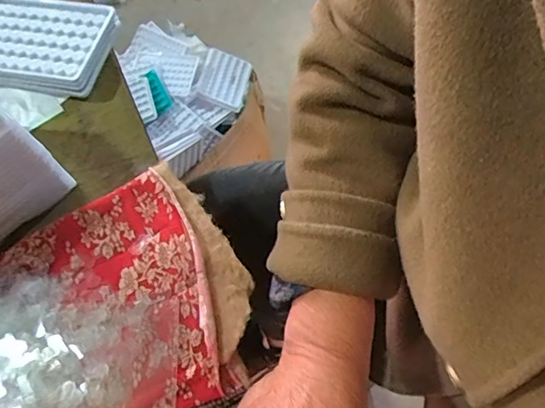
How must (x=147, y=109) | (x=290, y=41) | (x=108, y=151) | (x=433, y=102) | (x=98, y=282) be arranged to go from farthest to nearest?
(x=290, y=41) > (x=147, y=109) > (x=108, y=151) > (x=98, y=282) > (x=433, y=102)

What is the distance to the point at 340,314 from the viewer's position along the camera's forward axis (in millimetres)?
287

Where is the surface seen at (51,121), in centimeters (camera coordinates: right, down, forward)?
(-19.3, -7.2, 41.6)

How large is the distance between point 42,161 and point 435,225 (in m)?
0.270

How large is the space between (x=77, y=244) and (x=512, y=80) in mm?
292

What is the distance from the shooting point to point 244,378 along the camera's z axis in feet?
0.988

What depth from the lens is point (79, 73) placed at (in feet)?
1.355

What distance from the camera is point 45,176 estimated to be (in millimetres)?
347

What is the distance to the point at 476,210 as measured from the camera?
0.642ft

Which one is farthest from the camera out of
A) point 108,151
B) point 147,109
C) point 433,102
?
point 147,109

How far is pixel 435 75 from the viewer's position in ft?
0.621

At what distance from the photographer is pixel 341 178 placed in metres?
0.304

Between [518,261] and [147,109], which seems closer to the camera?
[518,261]

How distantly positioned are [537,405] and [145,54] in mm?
898

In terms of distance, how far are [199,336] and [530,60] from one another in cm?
23.8

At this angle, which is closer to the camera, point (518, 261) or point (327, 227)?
point (518, 261)

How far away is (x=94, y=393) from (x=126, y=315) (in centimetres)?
5.2

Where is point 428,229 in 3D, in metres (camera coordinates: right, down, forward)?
(0.072, 0.012, 0.216)

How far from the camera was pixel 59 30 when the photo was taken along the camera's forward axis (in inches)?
17.18

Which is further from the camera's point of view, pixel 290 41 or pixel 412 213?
pixel 290 41

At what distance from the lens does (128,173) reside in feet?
1.283

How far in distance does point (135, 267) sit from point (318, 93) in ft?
0.569

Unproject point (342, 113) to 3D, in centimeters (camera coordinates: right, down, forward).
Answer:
(4.6, -5.9, 30.8)
